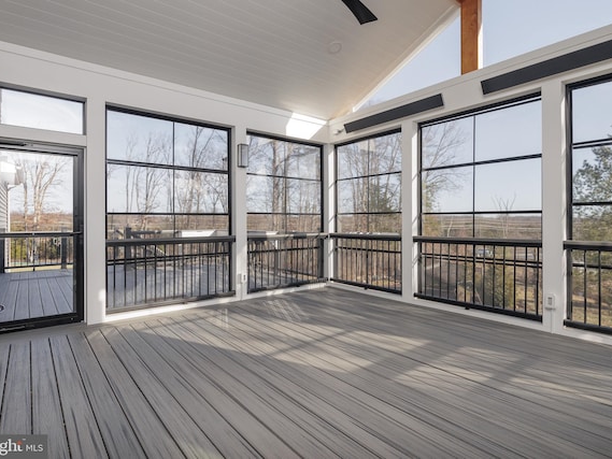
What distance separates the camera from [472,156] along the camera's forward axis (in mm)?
4102

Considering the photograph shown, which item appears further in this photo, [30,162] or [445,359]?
[30,162]

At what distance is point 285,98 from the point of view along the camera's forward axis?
16.9ft

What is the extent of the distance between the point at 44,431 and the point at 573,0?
545 cm

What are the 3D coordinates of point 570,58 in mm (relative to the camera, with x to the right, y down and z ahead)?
(2470, -1595, 3137)

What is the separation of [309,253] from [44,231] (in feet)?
11.8

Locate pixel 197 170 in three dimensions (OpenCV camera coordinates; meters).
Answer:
(-1.46, -0.80, 4.70)

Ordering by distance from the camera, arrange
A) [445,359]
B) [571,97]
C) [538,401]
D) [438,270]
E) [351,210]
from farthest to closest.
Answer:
[351,210] → [438,270] → [571,97] → [445,359] → [538,401]

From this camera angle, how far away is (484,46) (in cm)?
399

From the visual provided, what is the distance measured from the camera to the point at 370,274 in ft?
18.0

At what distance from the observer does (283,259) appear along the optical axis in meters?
5.65

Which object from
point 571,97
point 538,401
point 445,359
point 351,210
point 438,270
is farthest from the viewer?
point 351,210

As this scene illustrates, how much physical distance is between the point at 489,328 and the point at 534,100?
2.45 meters

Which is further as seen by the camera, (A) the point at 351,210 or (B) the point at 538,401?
(A) the point at 351,210

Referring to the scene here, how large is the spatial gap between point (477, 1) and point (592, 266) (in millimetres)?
3189

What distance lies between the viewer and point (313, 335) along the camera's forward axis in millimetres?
3408

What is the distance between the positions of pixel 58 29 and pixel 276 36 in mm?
2177

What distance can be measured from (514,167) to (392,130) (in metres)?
1.85

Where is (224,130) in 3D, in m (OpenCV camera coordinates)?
(-1.17, -1.42, 4.99)

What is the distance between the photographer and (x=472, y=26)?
3.99 m

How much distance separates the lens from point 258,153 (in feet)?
17.5

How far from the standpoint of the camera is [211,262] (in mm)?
4899

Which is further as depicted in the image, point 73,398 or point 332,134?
point 332,134
